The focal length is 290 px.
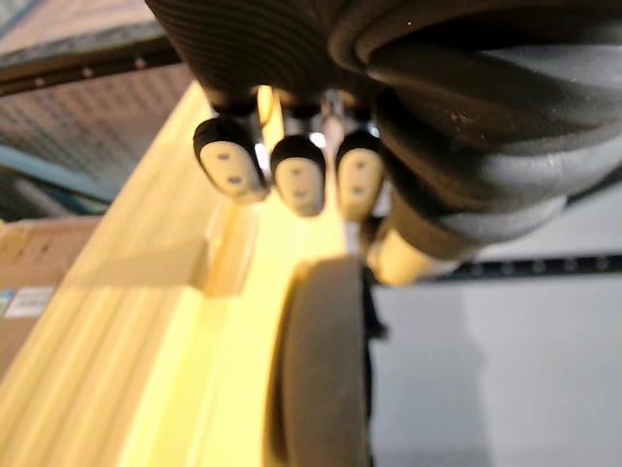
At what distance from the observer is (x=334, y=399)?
13.7 centimetres

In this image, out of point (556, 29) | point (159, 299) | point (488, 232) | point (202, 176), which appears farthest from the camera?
point (202, 176)

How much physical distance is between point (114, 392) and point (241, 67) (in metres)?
0.09

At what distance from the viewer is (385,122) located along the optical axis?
0.220ft

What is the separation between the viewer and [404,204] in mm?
74

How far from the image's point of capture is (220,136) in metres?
0.08

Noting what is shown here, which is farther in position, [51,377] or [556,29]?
[51,377]

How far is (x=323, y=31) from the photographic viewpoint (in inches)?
2.49

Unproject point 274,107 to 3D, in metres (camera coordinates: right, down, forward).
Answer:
(-0.026, -0.073, 0.158)

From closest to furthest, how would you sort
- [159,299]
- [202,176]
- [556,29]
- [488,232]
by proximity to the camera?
[556,29] → [488,232] → [159,299] → [202,176]

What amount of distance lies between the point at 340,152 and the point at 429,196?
1.39 inches

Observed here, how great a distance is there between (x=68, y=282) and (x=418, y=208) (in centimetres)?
11.6

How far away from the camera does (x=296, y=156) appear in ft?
0.30

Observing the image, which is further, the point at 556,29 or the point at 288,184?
the point at 288,184

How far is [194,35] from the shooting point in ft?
0.22

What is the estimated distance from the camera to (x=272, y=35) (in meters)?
0.07

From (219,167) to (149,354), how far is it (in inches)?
2.27

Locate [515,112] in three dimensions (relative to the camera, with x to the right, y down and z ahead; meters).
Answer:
(0.031, -0.021, 0.047)

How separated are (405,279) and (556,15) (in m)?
0.08

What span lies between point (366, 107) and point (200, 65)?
0.05 meters

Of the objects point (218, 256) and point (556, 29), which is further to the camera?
point (218, 256)

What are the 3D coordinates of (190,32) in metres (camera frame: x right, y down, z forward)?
(-0.030, -0.048, 0.067)

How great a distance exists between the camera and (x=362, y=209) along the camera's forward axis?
105 mm
